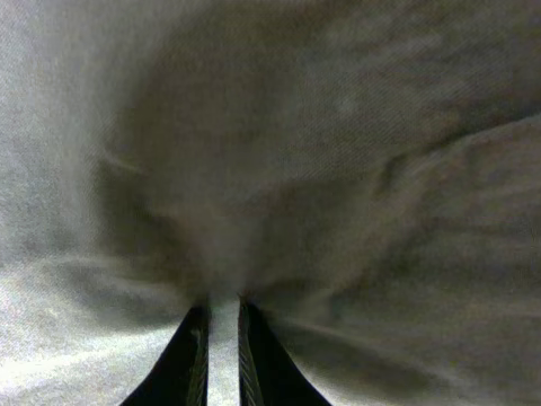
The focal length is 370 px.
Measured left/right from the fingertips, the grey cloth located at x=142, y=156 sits 2 centimetres left.
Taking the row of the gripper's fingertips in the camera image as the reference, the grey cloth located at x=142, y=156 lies above it.
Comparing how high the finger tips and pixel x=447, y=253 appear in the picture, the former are lower.
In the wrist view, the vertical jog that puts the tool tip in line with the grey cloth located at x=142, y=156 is 5 centimetres up.
